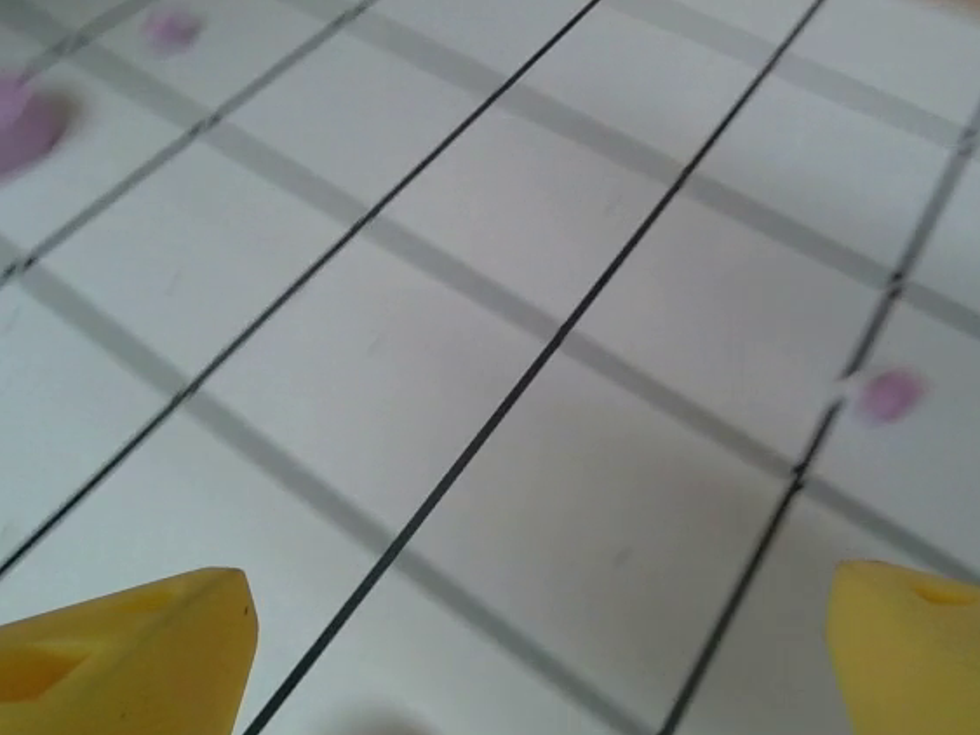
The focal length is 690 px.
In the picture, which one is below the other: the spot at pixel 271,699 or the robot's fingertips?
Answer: The spot at pixel 271,699.
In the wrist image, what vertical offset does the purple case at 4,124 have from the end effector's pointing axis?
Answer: Up 29 mm.
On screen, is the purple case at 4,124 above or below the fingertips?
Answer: Above.
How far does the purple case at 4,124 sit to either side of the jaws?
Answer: Left 223 mm.
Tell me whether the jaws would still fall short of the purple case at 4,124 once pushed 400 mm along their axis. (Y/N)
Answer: N.
